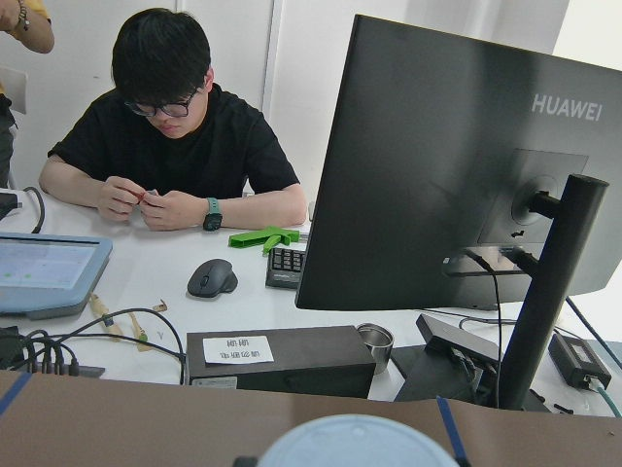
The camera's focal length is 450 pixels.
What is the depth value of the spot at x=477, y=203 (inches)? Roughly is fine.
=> Roughly 20 in.
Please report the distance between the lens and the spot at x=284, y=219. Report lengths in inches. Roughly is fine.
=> Its depth is about 41 in.
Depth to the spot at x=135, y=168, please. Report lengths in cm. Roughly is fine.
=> Looks like 109 cm.
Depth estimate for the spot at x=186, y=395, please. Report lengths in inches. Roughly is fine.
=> Looks like 16 in.
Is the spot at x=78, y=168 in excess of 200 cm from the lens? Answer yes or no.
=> No
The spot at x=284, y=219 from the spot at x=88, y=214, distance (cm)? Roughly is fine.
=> About 43 cm apart.
